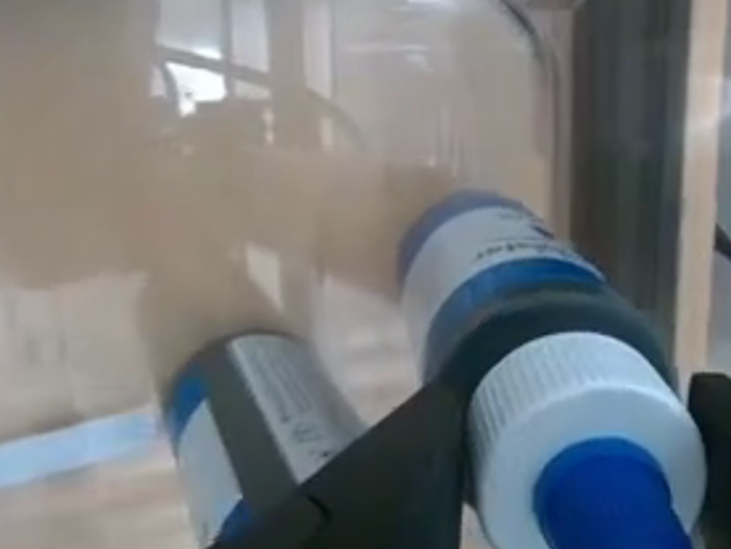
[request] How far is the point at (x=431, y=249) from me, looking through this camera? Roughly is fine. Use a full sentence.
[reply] Seen from the camera, the point at (x=431, y=249) lies at a depth of 15 centimeters.
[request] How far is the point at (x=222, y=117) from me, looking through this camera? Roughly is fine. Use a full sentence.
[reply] Seen from the camera, the point at (x=222, y=117) lies at a depth of 18 centimeters.
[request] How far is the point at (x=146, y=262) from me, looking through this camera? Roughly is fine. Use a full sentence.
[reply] Seen from the camera, the point at (x=146, y=262) lies at a depth of 18 centimeters.
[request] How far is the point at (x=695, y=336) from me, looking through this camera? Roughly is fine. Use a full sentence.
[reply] Seen from the camera, the point at (x=695, y=336) lies at a depth of 20 centimeters.
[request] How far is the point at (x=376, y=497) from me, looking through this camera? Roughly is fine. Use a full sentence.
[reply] Seen from the camera, the point at (x=376, y=497) lies at a depth of 7 centimeters.
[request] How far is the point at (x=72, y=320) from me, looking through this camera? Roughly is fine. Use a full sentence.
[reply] Seen from the camera, the point at (x=72, y=320) lies at a depth of 18 centimeters.
